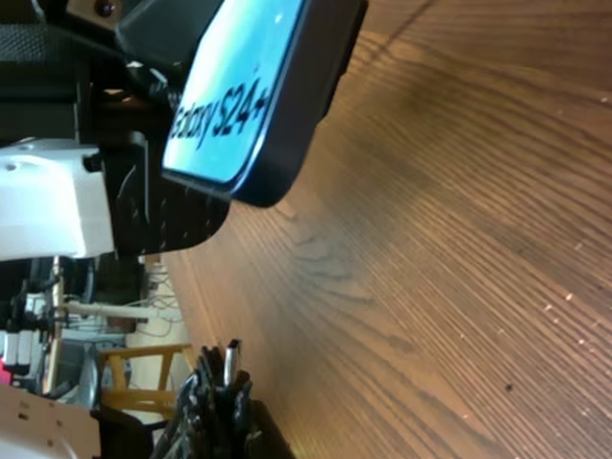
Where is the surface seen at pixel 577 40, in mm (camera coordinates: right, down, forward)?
(126, -89, 252)

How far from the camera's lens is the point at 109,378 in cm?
225.4

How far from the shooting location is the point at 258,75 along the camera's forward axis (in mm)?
73

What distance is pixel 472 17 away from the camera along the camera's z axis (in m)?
0.311

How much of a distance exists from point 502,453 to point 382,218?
0.525 feet

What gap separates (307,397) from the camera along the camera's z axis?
401 millimetres

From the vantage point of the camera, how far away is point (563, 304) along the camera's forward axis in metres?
0.238

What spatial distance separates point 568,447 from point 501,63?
0.195m

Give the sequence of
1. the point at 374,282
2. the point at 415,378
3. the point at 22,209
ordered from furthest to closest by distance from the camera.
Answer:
the point at 374,282
the point at 415,378
the point at 22,209

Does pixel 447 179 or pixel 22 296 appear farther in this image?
pixel 22 296

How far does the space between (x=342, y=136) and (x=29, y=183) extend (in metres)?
0.252

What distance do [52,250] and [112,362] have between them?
229.0cm

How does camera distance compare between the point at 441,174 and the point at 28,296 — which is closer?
the point at 441,174

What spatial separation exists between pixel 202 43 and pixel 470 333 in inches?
8.53

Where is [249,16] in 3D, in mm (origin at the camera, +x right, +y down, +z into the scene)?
(-10, -38, 88)

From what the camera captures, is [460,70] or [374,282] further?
[374,282]

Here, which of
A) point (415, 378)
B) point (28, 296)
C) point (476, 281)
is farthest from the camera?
point (28, 296)

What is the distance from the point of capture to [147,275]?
11.289ft

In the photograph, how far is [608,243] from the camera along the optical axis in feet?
0.745

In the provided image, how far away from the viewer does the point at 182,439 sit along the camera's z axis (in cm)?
7.2

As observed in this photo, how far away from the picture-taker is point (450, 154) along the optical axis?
30.8 cm

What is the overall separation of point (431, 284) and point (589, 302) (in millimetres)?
91

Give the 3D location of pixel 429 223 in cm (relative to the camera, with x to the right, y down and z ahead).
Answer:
(7.4, -0.3, 31.4)
